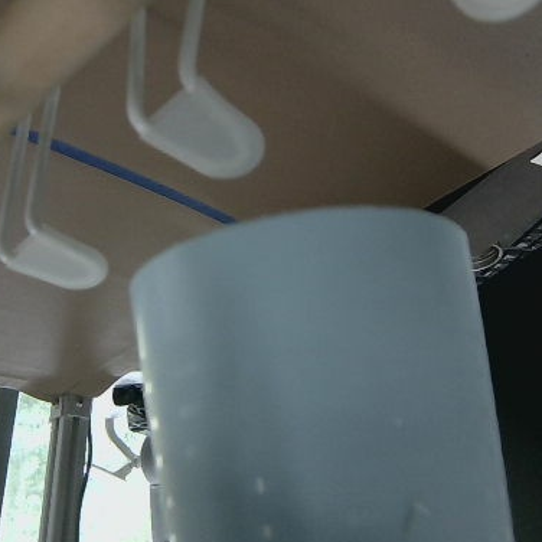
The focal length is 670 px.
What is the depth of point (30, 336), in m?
0.606
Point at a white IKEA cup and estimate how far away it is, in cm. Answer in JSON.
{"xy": [314, 361], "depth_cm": 10.0}
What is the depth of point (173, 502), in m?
0.112
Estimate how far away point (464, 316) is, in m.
0.115
